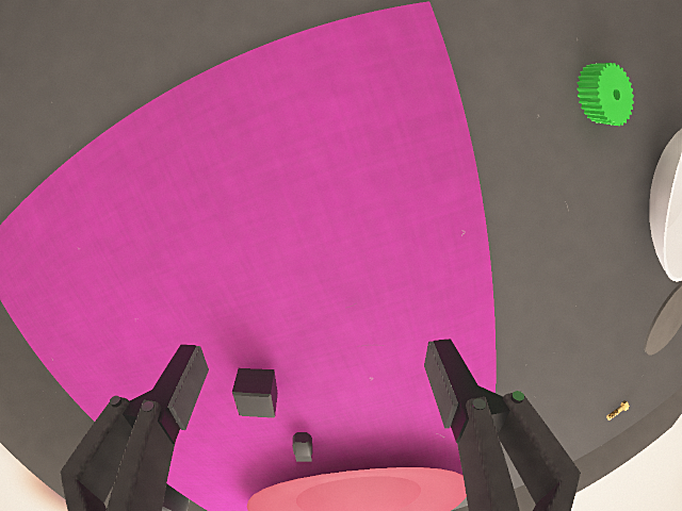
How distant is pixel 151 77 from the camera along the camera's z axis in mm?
115

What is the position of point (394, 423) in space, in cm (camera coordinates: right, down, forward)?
(4.1, 12.9, 21.8)

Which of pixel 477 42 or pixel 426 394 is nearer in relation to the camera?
pixel 477 42

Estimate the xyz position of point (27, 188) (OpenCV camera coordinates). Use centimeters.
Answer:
(-19.9, -4.2, 12.7)

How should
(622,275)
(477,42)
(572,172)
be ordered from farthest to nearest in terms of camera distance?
(622,275)
(572,172)
(477,42)

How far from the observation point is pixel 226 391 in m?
0.19

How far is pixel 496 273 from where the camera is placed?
0.554 ft

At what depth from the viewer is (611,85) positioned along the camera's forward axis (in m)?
0.11

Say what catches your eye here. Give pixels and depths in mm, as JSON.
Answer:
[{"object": "block", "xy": [256, 392], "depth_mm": 166}, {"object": "coaster", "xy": [665, 323], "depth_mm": 210}, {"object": "gear", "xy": [605, 94], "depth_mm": 110}, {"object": "bolt", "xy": [618, 409], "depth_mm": 266}, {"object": "plug", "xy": [303, 446], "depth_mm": 204}, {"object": "plate", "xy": [366, 491], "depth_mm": 265}]

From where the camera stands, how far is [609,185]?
0.15 m

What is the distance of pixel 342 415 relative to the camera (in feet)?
0.69

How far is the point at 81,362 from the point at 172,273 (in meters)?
0.14

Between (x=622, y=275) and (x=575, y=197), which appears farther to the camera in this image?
(x=622, y=275)

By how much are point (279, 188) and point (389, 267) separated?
0.07m

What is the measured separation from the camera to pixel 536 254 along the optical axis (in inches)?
6.52

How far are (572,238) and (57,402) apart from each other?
2.29 metres

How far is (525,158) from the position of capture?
0.464ft

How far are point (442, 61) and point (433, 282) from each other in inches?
4.44
